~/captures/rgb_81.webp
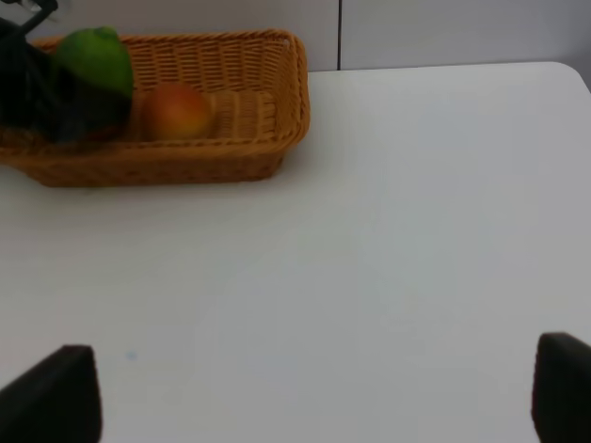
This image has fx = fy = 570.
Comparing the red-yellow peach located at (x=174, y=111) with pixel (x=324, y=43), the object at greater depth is pixel (x=324, y=43).
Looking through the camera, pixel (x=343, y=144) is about 56 centimetres away.
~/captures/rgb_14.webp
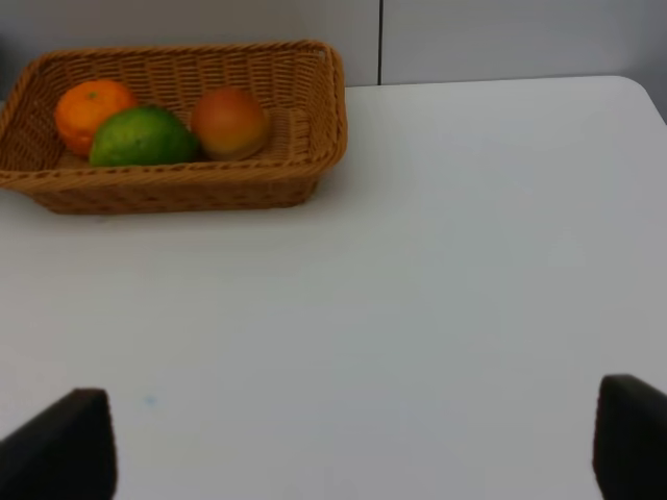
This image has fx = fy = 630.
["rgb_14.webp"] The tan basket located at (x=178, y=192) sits 49 centimetres from the camera.
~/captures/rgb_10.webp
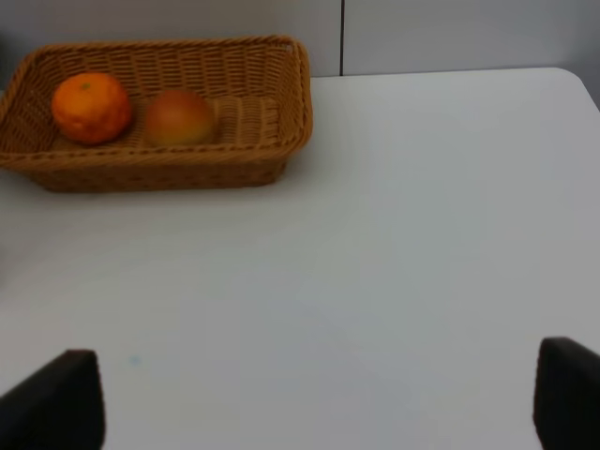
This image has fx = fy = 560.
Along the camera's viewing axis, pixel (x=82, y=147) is 55 centimetres out.
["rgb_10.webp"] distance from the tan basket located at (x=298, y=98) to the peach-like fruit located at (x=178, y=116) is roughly 11 centimetres
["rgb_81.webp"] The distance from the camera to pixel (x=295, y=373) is 39 centimetres.
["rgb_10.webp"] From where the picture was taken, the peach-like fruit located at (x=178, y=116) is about 51 centimetres away.
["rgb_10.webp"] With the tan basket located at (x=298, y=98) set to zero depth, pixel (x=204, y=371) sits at -12 centimetres.
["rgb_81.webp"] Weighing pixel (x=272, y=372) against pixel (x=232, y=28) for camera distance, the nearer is pixel (x=272, y=372).
